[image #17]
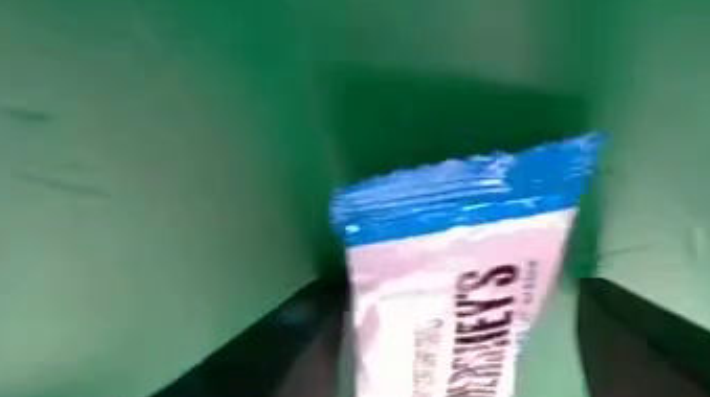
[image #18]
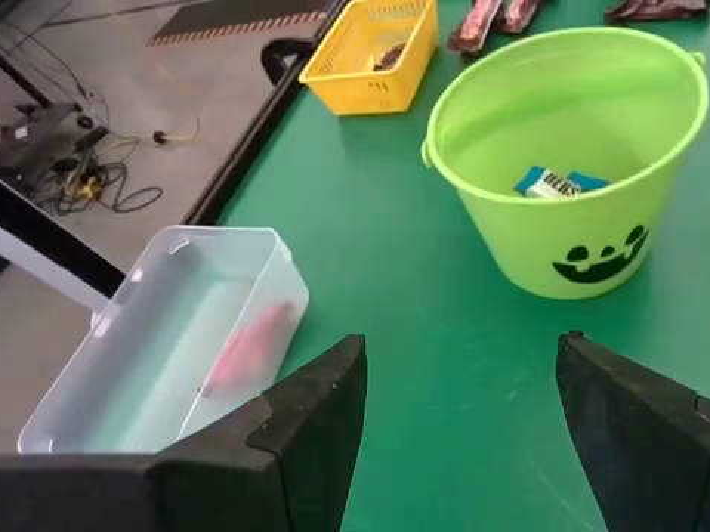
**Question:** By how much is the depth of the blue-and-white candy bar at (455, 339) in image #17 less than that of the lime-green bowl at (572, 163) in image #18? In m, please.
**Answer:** 0.260 m

